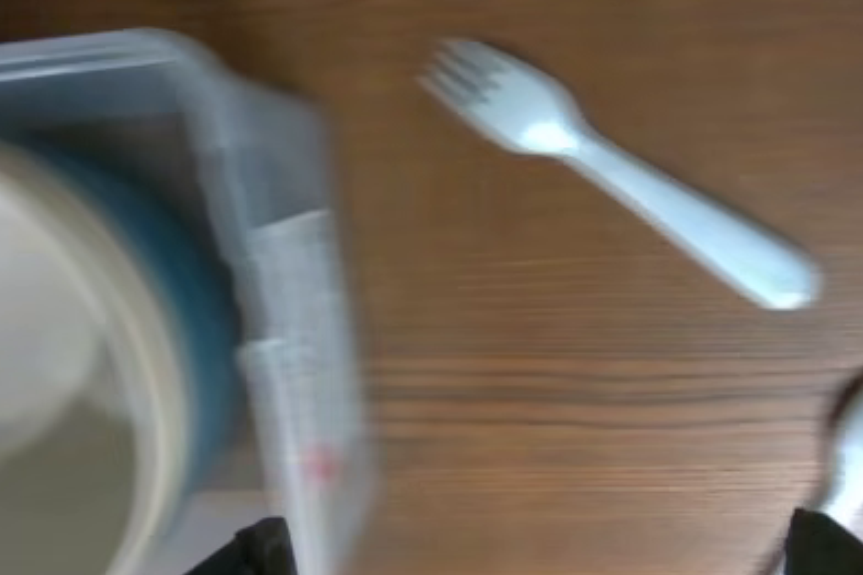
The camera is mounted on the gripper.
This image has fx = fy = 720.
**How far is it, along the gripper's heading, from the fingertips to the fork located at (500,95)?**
Estimated 7.4 inches.

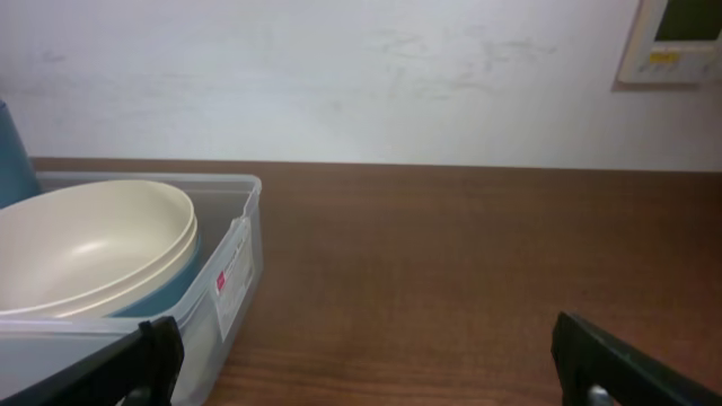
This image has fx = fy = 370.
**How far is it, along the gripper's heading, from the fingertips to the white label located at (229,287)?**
Estimated 5.9 inches.

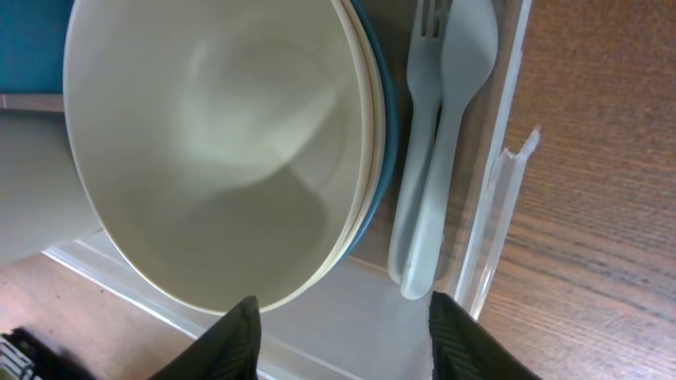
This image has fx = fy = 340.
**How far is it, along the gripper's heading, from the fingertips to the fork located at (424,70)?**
Estimated 4.9 inches.

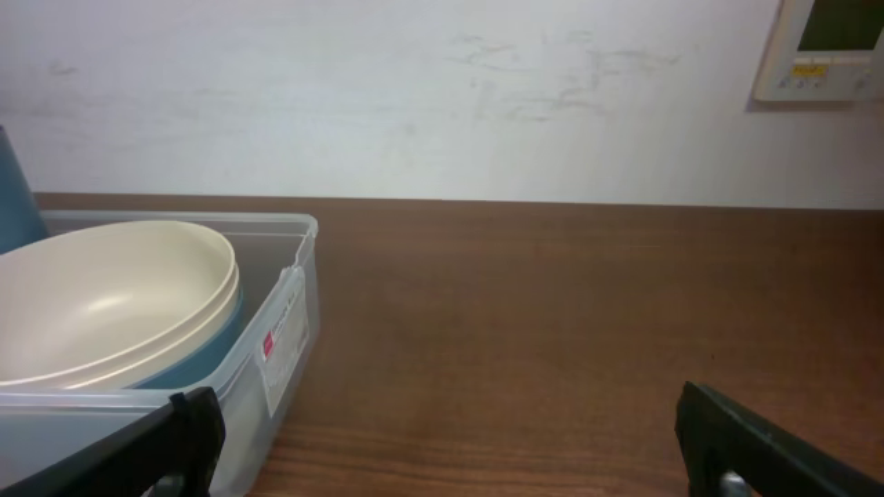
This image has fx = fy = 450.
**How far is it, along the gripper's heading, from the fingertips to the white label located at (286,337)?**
Estimated 6.5 inches.

